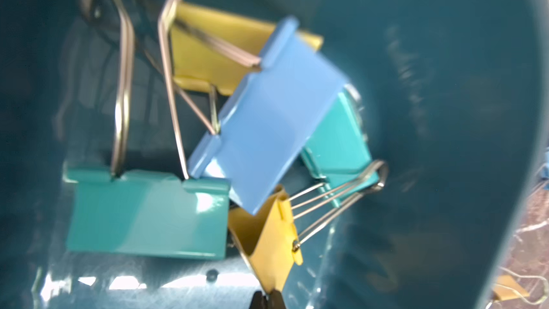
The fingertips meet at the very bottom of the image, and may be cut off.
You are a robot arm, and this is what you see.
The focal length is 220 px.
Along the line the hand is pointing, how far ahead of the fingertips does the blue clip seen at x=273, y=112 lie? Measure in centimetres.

1.2 centimetres

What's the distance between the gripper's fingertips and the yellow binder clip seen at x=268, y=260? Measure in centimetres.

1.9 centimetres

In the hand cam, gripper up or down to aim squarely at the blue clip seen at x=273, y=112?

up

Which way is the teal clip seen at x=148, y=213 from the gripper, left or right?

left

